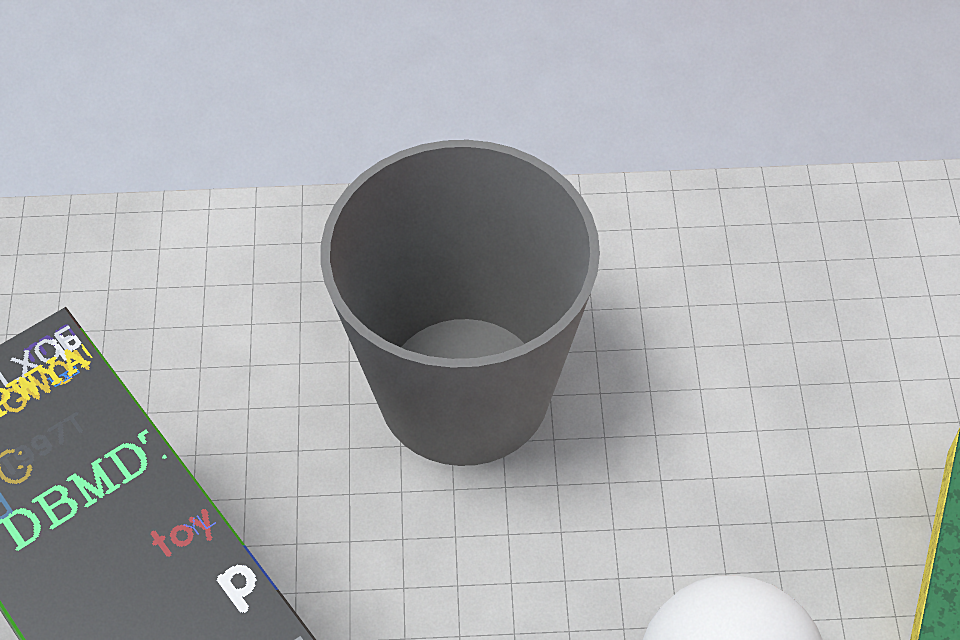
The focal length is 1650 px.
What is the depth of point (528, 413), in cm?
54.4
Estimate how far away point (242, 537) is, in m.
0.554
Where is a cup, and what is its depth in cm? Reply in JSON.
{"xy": [461, 291], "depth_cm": 58.5}
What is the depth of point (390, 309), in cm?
57.3
